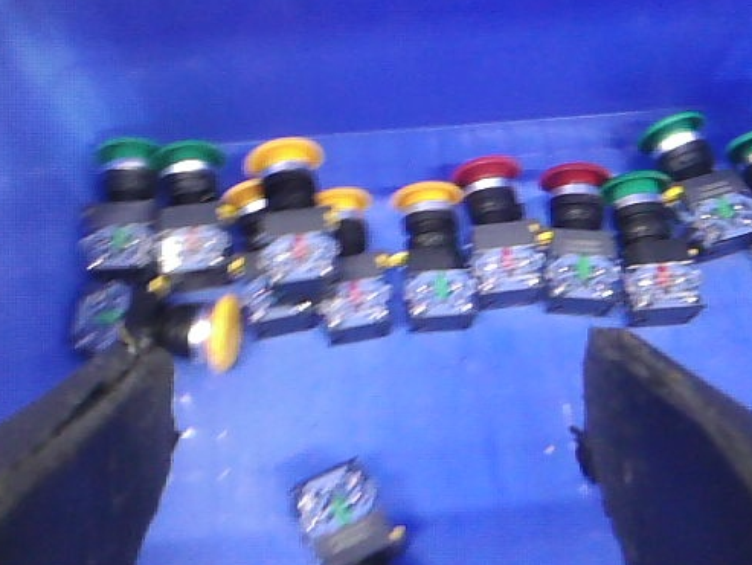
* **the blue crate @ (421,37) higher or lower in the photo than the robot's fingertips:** higher
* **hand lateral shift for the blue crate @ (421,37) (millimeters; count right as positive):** +30
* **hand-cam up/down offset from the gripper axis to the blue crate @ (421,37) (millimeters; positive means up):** +21
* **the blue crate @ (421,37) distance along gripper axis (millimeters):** 290
